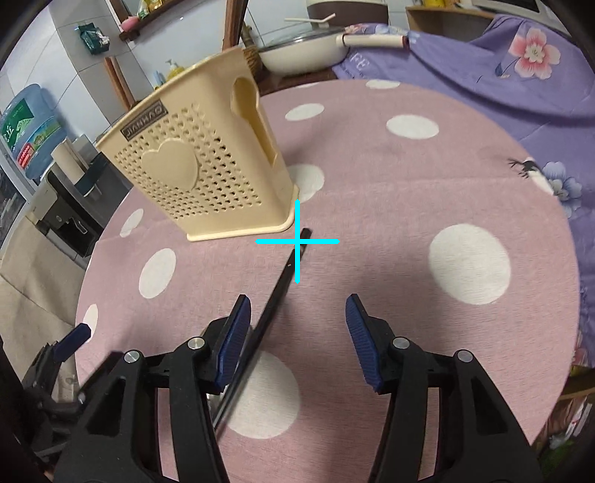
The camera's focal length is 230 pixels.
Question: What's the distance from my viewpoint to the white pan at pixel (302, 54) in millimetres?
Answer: 471mm.

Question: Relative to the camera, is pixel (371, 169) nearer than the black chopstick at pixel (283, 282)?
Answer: No.

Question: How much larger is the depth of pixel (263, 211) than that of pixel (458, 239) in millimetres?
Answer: 46mm.

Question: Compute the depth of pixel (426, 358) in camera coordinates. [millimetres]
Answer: 64mm.

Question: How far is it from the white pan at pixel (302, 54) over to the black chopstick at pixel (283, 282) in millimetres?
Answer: 615mm.

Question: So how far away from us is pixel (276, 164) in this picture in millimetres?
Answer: 189mm.

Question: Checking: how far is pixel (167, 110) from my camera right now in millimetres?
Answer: 111mm.

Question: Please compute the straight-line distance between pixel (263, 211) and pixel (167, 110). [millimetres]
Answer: 114mm.

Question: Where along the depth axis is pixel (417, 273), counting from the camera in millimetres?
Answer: 147mm.

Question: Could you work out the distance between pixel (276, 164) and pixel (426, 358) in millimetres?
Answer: 176mm.

